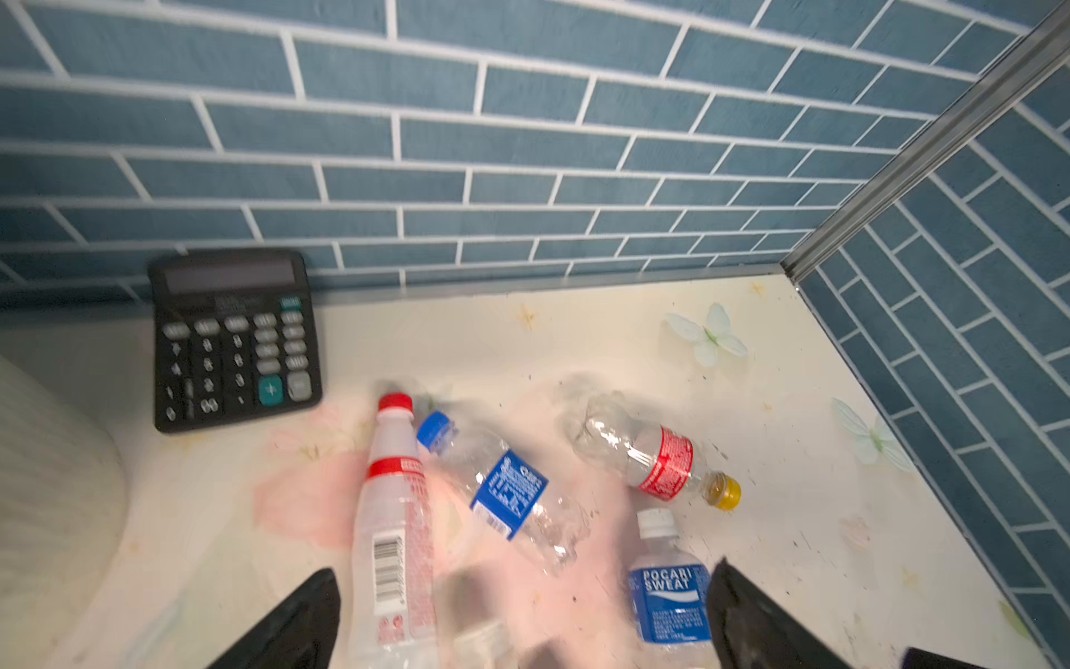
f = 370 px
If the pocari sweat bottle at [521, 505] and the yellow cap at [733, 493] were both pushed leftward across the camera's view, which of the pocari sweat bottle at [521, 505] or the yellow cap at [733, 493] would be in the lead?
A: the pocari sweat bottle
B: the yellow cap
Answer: A
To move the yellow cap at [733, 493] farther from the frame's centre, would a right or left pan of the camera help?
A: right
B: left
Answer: B
